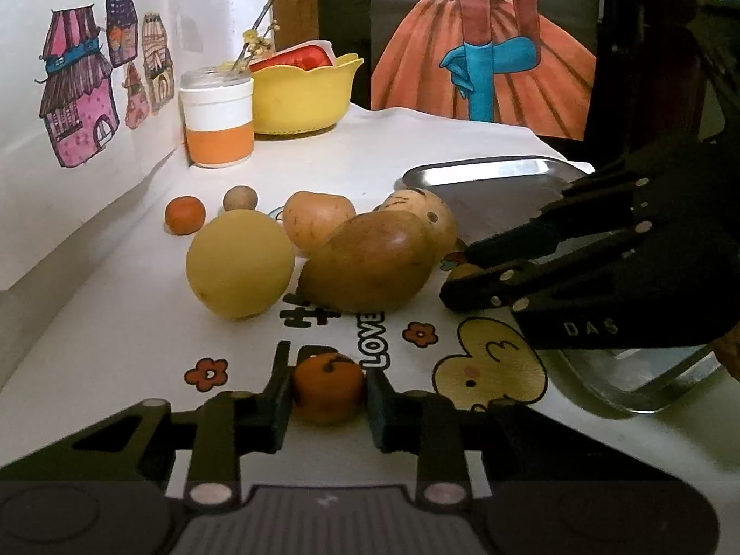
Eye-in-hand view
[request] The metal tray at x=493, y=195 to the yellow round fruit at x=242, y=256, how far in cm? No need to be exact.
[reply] 25 cm
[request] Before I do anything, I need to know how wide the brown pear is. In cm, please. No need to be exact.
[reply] 7 cm
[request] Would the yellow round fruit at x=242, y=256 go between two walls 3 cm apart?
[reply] No
